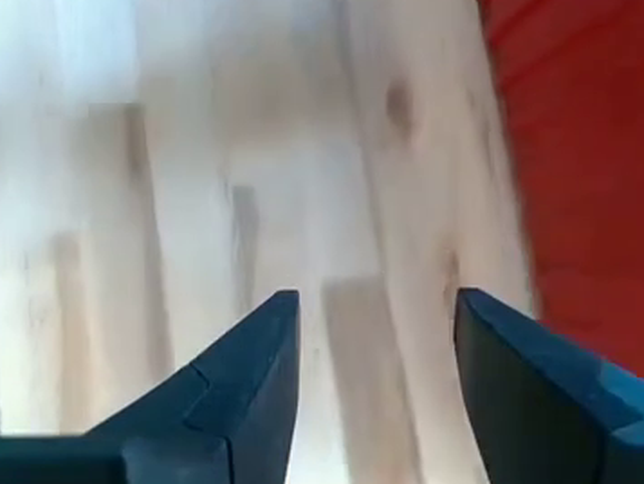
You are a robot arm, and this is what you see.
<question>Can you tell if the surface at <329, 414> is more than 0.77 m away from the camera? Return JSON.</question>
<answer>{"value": false}</answer>
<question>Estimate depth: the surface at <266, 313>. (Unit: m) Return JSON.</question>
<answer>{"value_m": 0.093}</answer>
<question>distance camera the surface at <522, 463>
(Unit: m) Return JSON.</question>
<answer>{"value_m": 0.080}</answer>
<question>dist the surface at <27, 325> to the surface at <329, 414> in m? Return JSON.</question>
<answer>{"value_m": 0.182}</answer>
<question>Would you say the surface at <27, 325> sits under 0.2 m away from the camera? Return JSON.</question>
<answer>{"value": false}</answer>
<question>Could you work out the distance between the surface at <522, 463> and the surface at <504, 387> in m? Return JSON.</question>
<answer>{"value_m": 0.010}</answer>
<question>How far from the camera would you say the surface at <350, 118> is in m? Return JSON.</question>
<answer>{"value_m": 0.363}</answer>
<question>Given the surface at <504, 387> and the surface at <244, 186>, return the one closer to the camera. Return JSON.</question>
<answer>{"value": "surface at <504, 387>"}</answer>
